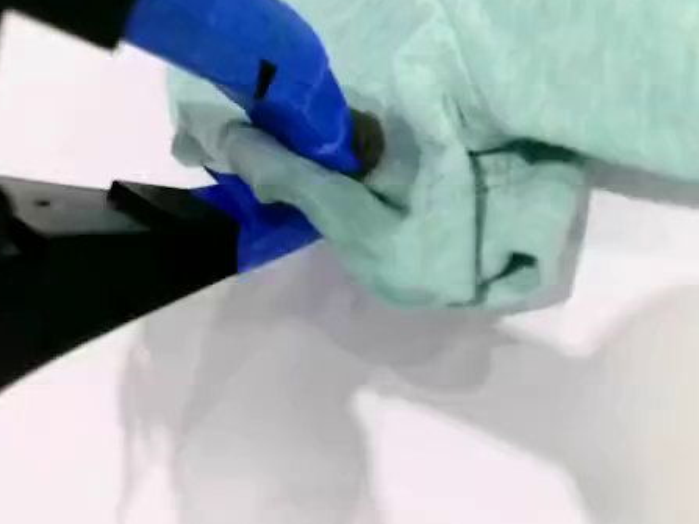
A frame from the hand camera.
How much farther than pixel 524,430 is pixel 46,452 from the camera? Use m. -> ~0.083 metres
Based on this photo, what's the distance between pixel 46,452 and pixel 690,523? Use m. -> ~0.155 metres
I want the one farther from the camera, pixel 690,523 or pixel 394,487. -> Pixel 394,487
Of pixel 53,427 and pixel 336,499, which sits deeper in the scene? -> Pixel 53,427
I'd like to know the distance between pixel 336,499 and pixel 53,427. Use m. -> ~0.092 metres
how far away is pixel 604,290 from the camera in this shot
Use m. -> ~0.099 metres
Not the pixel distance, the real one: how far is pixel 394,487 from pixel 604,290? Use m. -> ~0.051 metres
